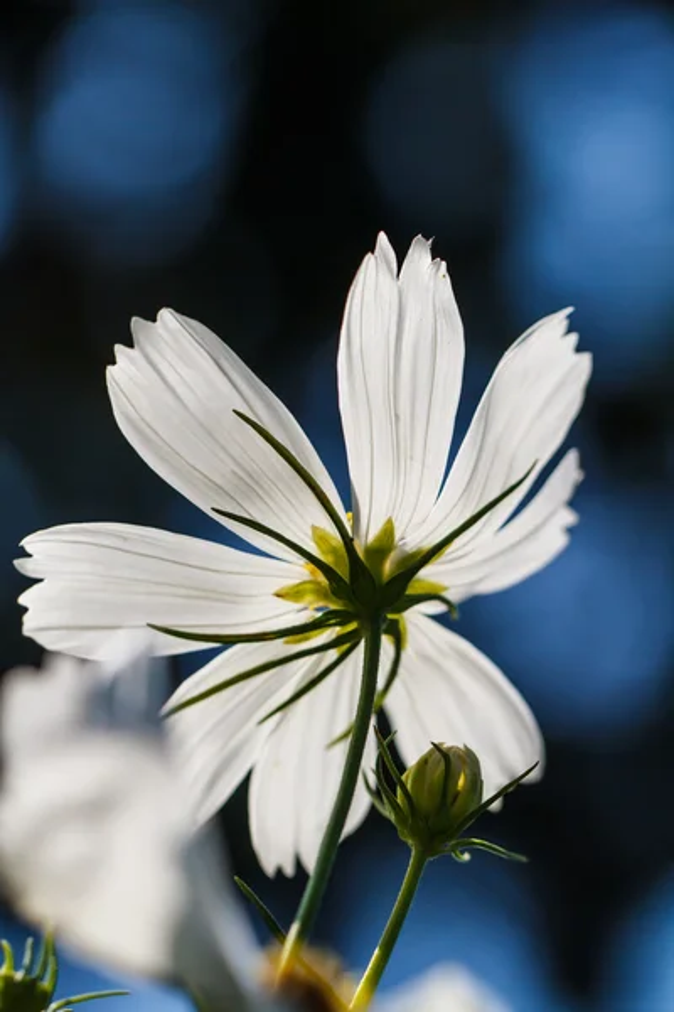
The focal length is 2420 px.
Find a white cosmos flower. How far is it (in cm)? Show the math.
Pixel: (280, 581)
Edges: (179, 748), (563, 312)
Size in the image = sqrt((563 - 179)**2 + (748 - 312)**2) = 581 px
Physical size ~ 7.1 cm
Distance from the camera = focal length * physical size / size in the image = 2420 * 7.1 / 581 = 29.6 cm
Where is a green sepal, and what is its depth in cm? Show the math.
Pixel: (260, 636)
Edges: (149, 628), (353, 619)
Size in the image = sqrt((353 - 149)**2 + (628 - 619)**2) = 204 px
Physical size ~ 2.5 cm
Distance from the camera = focal length * physical size / size in the image = 2420 * 2.5 / 204 = 29.7 cm
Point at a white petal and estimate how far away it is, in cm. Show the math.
Pixel: (400, 383)
Edges: (396, 532), (417, 238)
Size in the image = sqrt((417 - 396)**2 + (532 - 238)**2) = 295 px
Physical size ~ 3.6 cm
Distance from the camera = focal length * physical size / size in the image = 2420 * 3.6 / 295 = 29.5 cm
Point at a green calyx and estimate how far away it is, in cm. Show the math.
Pixel: (337, 587)
Edges: (165, 712), (526, 476)
Size in the image = sqrt((526 - 165)**2 + (712 - 476)**2) = 431 px
Physical size ~ 5.3 cm
Distance from the camera = focal length * physical size / size in the image = 2420 * 5.3 / 431 = 29.8 cm
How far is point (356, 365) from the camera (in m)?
0.300
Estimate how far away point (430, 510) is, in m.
0.299
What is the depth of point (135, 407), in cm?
29.2
